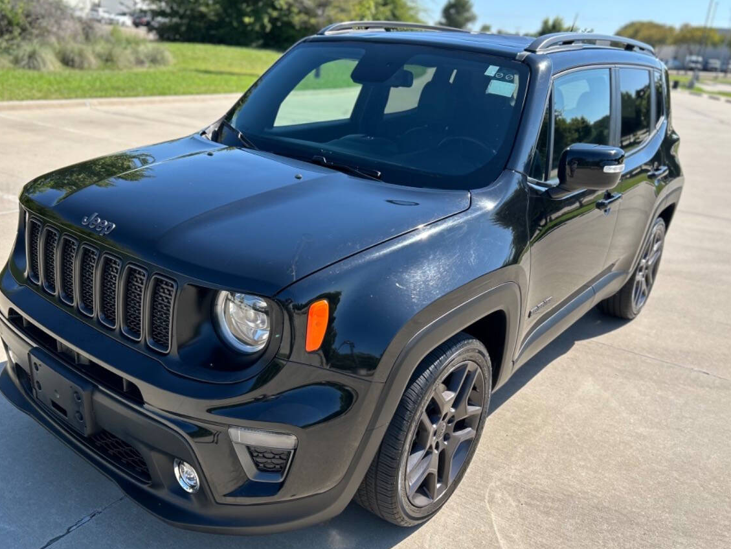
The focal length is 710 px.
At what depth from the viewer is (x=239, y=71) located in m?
22.1

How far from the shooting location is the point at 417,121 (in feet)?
11.2

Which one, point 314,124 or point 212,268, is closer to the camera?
point 212,268

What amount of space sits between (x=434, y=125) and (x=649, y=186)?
1.95 m

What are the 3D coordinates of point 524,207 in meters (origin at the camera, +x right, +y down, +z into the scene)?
(0.67, -0.28, 3.03)

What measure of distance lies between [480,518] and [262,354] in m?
1.36

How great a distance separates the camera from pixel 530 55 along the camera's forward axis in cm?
333

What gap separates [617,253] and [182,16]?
37.5m

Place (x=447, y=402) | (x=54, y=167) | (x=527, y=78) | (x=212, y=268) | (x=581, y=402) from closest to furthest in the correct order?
(x=212, y=268)
(x=447, y=402)
(x=527, y=78)
(x=581, y=402)
(x=54, y=167)

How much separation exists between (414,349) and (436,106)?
1.48 metres

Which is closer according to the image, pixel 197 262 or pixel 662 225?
pixel 197 262

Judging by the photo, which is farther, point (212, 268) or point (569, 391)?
point (569, 391)

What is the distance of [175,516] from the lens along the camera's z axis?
2252mm

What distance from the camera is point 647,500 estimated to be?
3.24m

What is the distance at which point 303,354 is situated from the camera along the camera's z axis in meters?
2.16

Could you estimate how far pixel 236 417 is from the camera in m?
2.11

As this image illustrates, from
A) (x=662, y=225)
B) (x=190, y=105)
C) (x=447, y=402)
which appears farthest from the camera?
(x=190, y=105)

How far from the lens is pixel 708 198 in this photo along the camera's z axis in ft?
34.2

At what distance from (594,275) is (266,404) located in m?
2.55

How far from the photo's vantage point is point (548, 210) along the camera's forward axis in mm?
3192

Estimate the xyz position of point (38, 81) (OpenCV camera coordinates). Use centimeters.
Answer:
(-614, -361, 1328)

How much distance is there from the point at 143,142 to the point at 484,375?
305 inches

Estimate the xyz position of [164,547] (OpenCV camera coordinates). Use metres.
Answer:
(-0.75, 1.01, 2.61)
